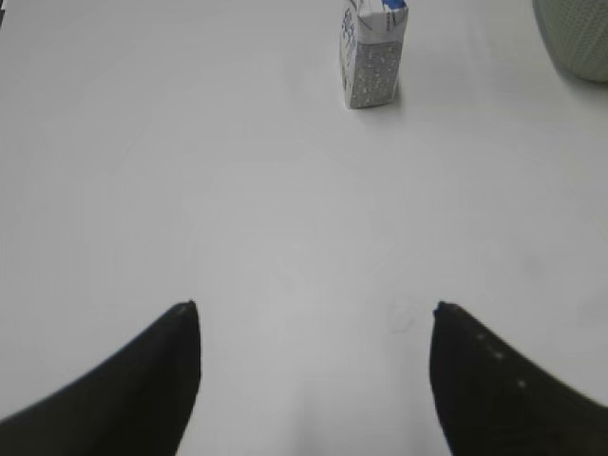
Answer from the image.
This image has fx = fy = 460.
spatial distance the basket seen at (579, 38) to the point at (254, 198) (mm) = 292
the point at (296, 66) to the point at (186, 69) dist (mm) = 102
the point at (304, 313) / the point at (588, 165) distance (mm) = 256
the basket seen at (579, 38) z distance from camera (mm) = 379
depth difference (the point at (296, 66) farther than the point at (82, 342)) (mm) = 95
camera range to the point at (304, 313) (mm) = 338
